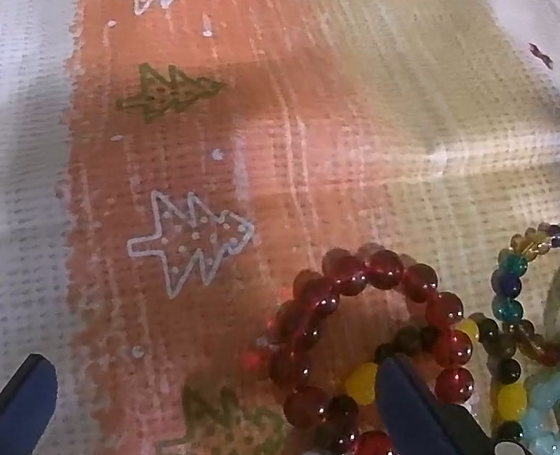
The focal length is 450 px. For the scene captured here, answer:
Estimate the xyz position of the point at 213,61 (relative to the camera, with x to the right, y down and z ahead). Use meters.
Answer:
(-0.026, -0.069, 0.176)

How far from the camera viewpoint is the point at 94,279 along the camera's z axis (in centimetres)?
13.7

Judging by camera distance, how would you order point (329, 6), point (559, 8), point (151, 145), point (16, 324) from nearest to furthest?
1. point (16, 324)
2. point (151, 145)
3. point (329, 6)
4. point (559, 8)

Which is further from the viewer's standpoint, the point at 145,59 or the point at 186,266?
the point at 145,59

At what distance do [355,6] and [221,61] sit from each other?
0.245 ft

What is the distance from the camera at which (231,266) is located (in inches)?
5.82

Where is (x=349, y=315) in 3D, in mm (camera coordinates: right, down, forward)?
(24, 29, 148)

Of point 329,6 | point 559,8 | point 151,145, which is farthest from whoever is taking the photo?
point 559,8

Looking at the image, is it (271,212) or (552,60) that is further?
(552,60)

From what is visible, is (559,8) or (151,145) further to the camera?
(559,8)

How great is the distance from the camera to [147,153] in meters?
0.15

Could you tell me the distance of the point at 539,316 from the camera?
0.15 meters

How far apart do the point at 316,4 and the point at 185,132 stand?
9.6cm

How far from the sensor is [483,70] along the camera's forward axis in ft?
0.62

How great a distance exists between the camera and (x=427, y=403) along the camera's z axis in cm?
8.7

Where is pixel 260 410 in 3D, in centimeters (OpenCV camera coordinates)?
(-0.5, 5.8, 13.3)

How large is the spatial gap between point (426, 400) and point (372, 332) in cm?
5.9

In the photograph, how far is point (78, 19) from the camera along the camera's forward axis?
17.6 cm

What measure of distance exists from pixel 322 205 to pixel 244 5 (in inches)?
4.08

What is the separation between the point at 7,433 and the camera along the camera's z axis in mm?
72

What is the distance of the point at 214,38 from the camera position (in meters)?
0.18

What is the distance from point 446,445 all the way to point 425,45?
176mm
